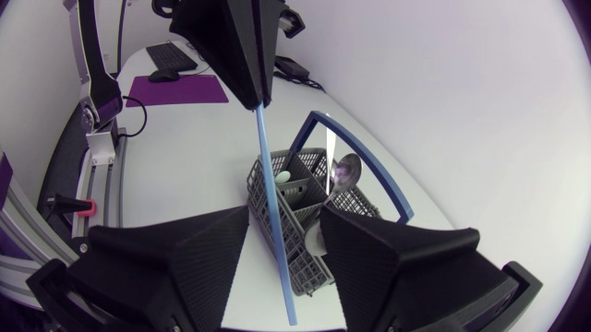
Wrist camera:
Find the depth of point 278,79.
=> Roughly 100.0 centimeters
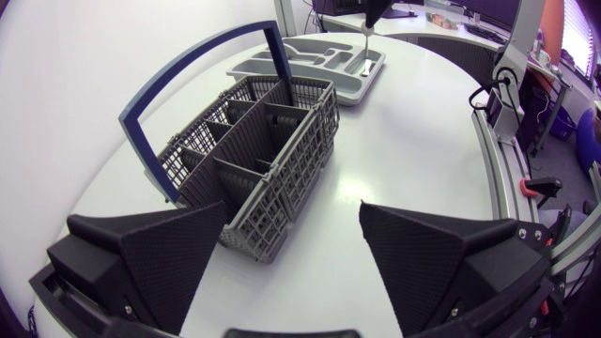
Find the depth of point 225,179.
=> Roughly 21.4 centimeters
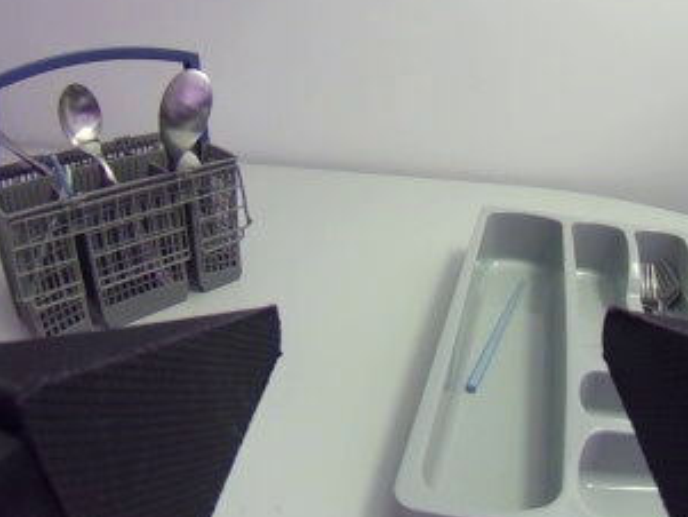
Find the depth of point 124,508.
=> Roughly 5.8 centimeters
